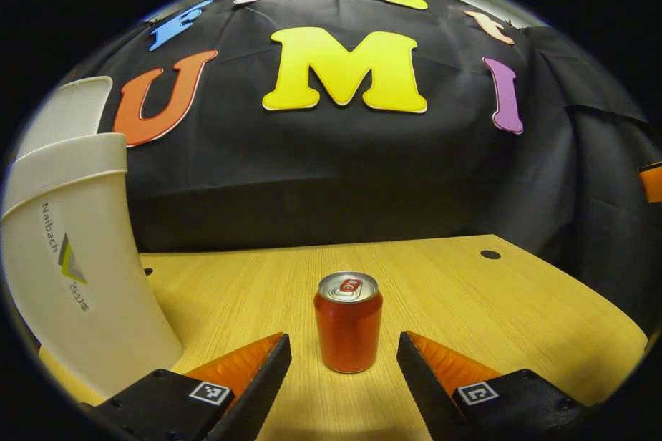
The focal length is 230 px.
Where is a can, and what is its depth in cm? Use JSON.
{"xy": [348, 323], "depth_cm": 17.0}
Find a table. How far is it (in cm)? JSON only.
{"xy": [508, 306], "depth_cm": 29.8}
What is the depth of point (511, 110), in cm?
39.7
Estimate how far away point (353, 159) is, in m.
0.432
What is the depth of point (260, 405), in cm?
7.9
